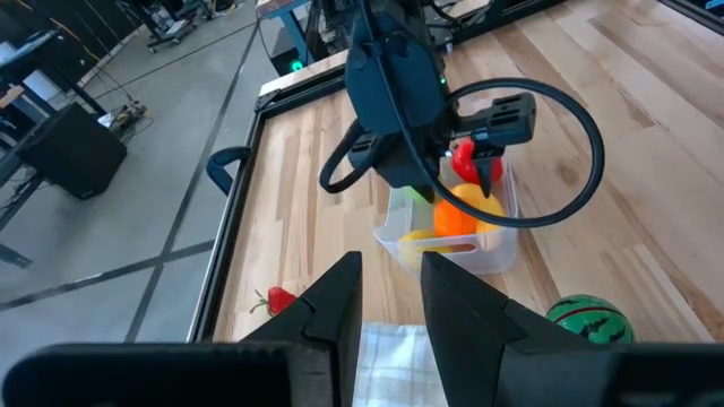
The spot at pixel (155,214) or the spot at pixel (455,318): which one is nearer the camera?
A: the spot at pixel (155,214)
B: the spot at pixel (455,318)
B
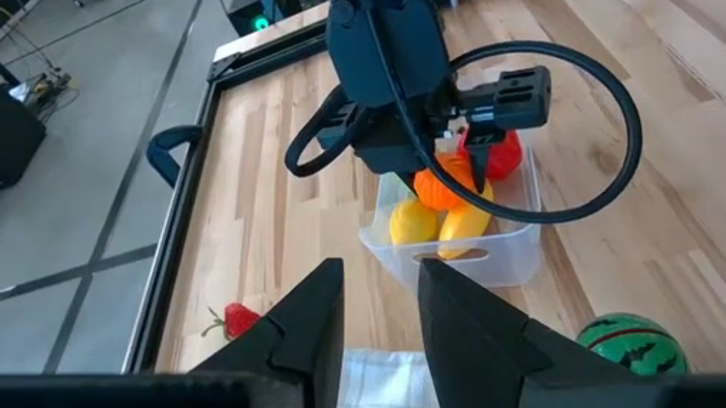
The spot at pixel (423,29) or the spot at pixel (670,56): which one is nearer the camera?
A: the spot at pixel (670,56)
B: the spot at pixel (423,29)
B
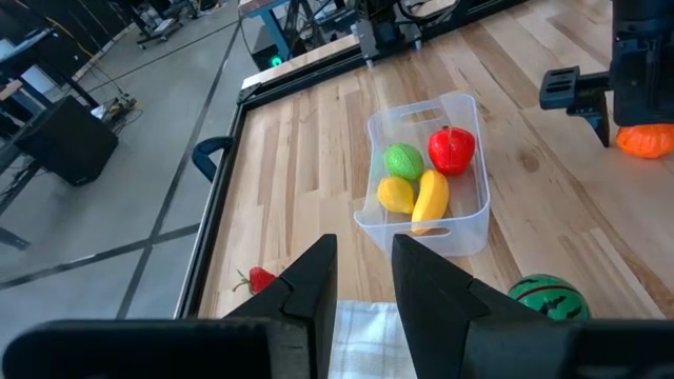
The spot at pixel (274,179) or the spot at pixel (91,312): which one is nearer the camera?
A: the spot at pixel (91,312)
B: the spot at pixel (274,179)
B
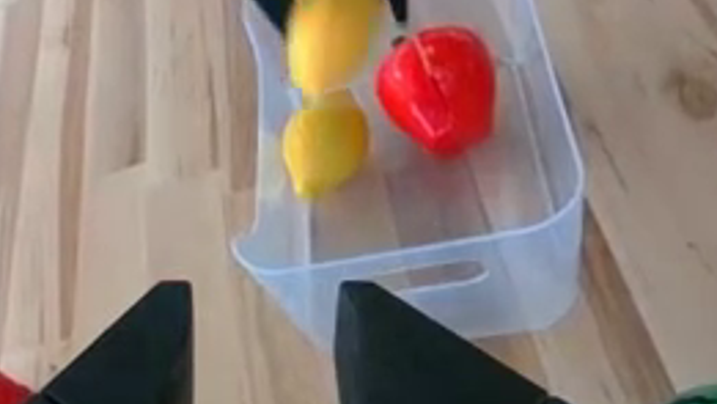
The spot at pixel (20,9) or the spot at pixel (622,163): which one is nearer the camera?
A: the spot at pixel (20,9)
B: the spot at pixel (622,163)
B
